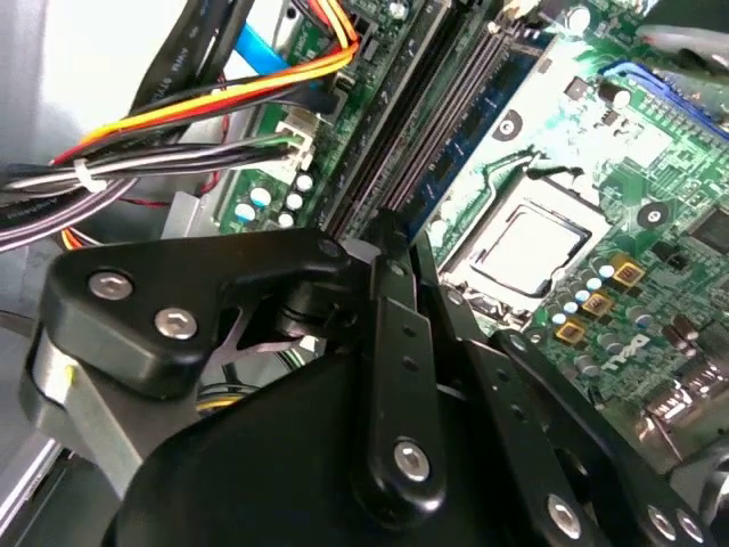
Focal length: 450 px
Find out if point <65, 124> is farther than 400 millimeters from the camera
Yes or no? no
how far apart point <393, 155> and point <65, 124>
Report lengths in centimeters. about 13.8 centimeters
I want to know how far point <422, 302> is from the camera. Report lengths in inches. about 5.1 inches
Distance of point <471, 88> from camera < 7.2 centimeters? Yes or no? no
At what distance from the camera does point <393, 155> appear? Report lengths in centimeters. about 16.7 centimeters
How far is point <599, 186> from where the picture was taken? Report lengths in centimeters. about 17.5 centimeters
